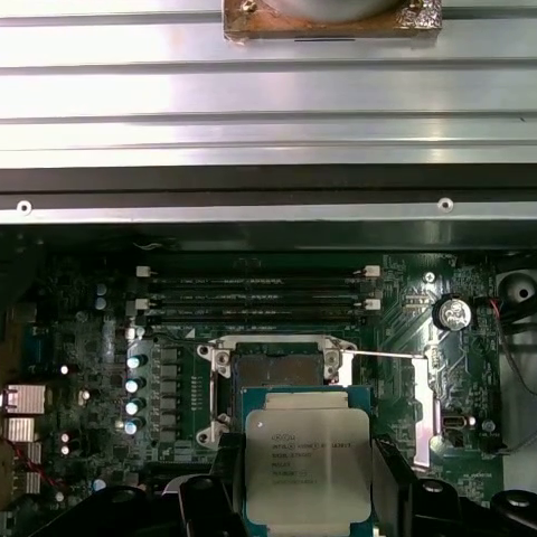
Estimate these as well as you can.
estimated width of the round coin battery near [454, 312] - 2.5 centimeters
the round coin battery near [454, 312] distance from lens - 28.1 centimeters
viewer distance to the cpu near [307, 463] - 15.0 centimeters
